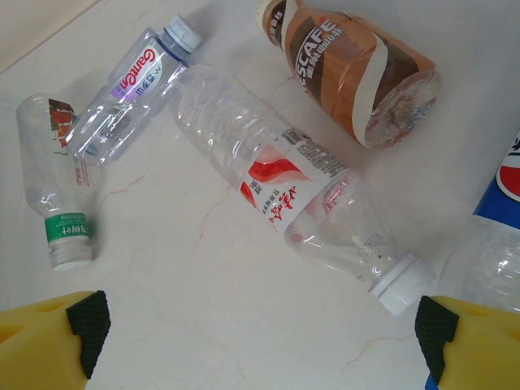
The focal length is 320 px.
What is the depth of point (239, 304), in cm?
26.4
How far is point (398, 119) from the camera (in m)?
0.19
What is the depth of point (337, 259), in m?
0.18
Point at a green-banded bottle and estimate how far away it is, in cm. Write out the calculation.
Position in the image: (53, 183)
Edge pixels: (53, 99), (73, 267)
Size in pixels = sqrt((73 - 53)^2 + (267 - 99)^2) = 169 px
Physical size: about 19.8 cm
Distance from the camera = focal length * physical size / size in pixels = 320 * 19.8 / 169 = 37.5 cm
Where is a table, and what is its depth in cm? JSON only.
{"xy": [204, 309], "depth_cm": 28.1}
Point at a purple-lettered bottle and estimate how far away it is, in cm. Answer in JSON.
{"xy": [134, 85], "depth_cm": 30.3}
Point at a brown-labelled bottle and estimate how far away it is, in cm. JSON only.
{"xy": [349, 66], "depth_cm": 18.1}
